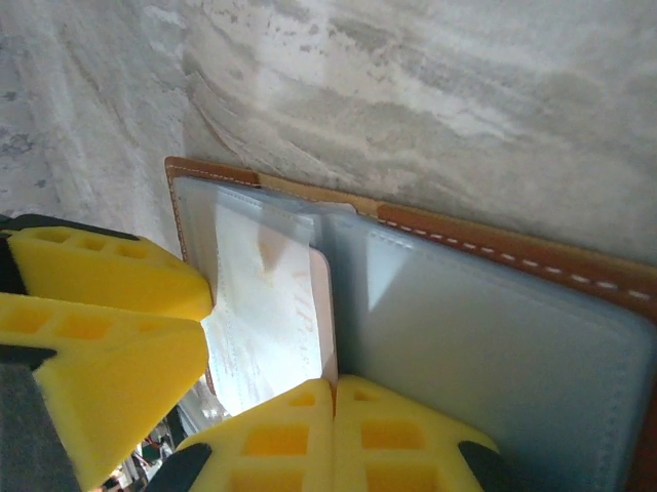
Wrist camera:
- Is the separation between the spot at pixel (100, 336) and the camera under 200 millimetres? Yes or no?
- Yes
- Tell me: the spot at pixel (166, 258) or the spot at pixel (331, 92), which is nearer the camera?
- the spot at pixel (331, 92)
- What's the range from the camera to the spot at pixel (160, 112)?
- The depth is 149 millimetres.
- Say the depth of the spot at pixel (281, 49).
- Maybe 83 millimetres.
